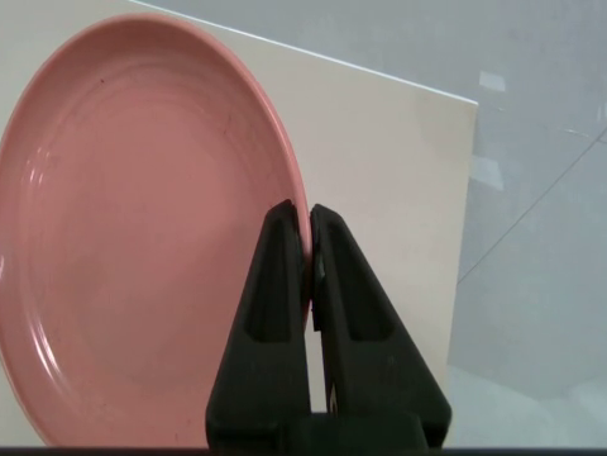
Query: Depth check: which is nearer the camera, the surface at (331, 291) or the surface at (267, 70)?
Result: the surface at (331, 291)
Query: Which one's further back, the surface at (512, 79) or the surface at (8, 352)?
Result: the surface at (512, 79)
Query: Relative to the camera, is the surface at (421, 185) nearer than the surface at (476, 38)? True or false?
Result: true
